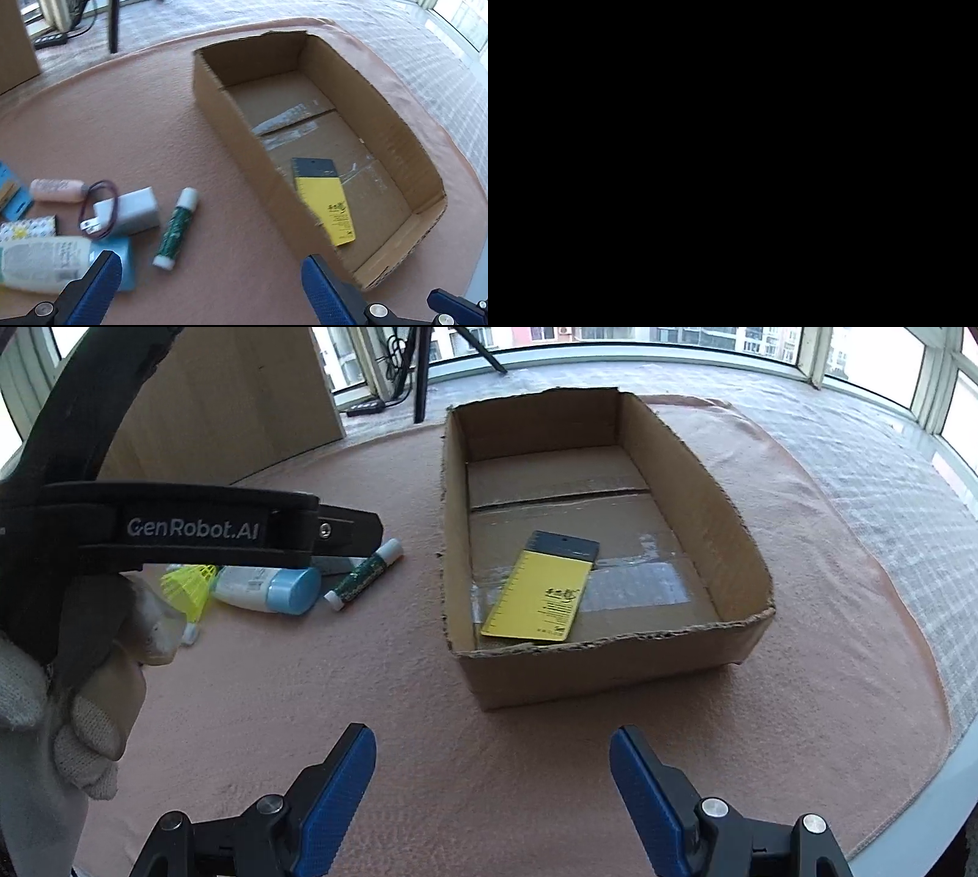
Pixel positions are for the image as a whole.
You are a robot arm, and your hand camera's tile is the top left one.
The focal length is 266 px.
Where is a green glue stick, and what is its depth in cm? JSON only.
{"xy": [176, 228], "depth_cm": 20.7}
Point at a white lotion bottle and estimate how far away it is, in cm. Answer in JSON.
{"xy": [39, 266], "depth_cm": 16.7}
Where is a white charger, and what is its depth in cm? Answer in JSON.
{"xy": [128, 213], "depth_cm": 18.7}
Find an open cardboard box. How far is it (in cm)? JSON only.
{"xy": [407, 150], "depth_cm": 23.1}
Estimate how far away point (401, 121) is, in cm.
22.6
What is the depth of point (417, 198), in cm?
22.9
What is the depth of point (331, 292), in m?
0.08
